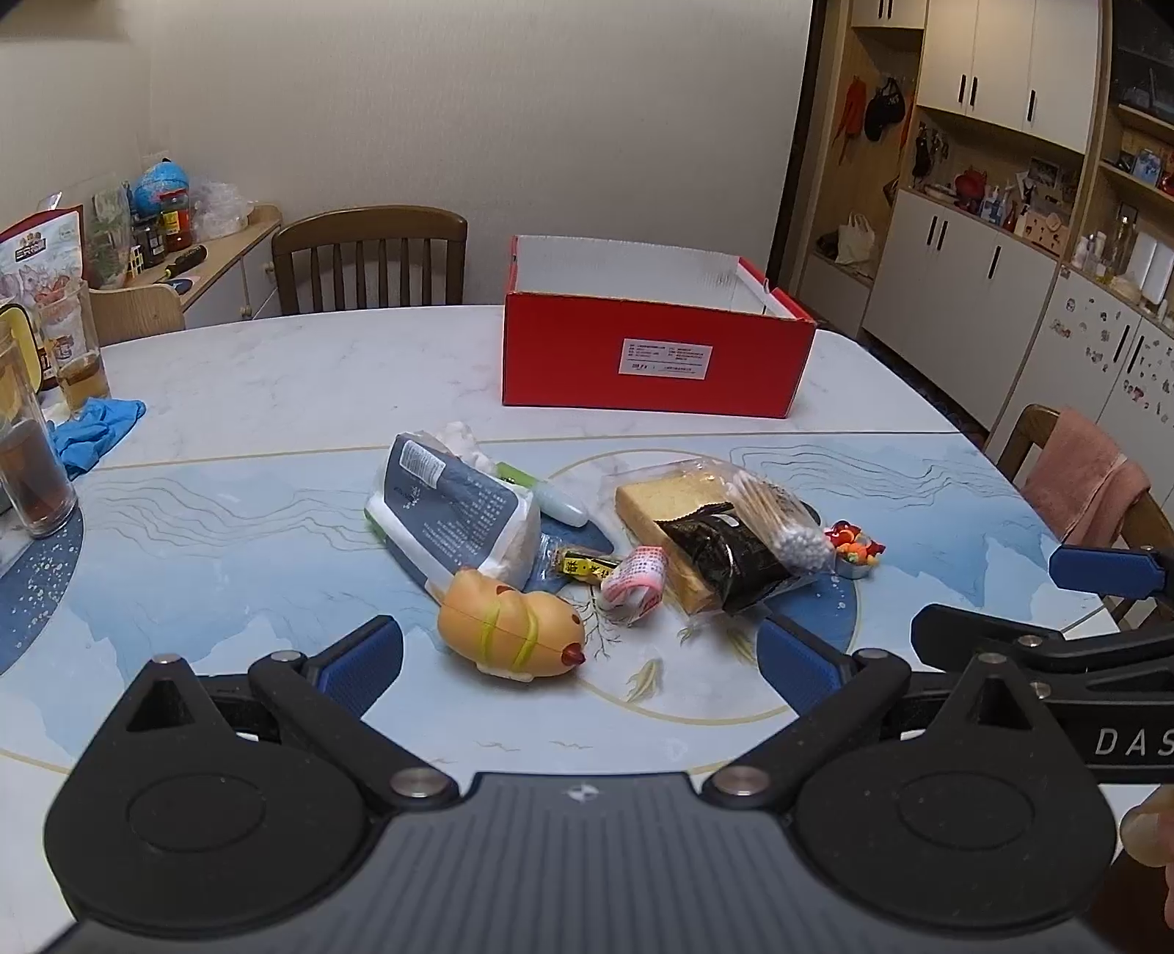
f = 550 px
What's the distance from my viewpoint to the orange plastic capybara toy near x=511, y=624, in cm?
26.2 cm
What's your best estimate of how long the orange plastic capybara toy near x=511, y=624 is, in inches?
3.0 in
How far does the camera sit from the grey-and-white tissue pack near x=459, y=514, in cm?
31.6 cm
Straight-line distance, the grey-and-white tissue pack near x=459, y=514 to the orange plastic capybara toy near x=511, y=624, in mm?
84 mm
